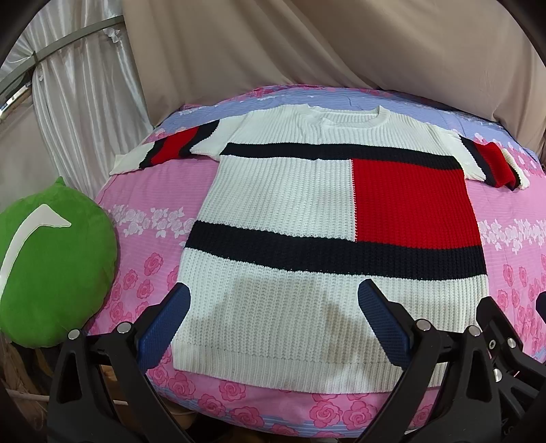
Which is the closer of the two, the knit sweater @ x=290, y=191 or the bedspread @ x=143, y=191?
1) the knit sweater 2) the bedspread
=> 1) the knit sweater
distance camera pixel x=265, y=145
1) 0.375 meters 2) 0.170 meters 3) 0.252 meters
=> 1) 0.375 meters
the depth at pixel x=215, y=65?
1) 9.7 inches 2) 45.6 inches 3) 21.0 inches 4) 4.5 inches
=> 3) 21.0 inches
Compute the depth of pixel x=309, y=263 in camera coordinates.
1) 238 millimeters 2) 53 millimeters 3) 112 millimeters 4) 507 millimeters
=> 1) 238 millimeters
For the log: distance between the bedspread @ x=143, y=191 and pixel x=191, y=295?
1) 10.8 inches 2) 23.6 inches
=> 1) 10.8 inches
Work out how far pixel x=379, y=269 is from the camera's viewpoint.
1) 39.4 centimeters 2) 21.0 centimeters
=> 2) 21.0 centimeters
